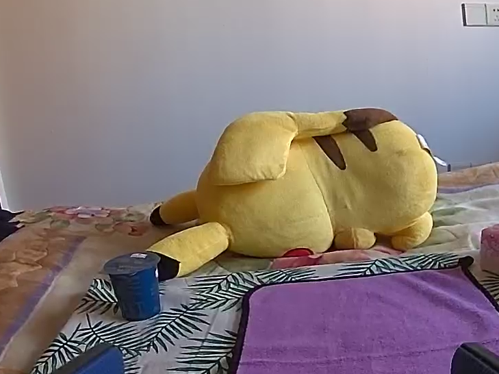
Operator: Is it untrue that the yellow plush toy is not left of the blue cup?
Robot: no
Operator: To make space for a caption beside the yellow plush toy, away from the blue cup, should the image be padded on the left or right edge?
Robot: right
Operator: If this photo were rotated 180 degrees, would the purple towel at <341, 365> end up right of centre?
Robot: no
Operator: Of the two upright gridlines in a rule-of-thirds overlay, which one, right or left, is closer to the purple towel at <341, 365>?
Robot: right
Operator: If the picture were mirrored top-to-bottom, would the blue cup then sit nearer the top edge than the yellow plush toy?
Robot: yes
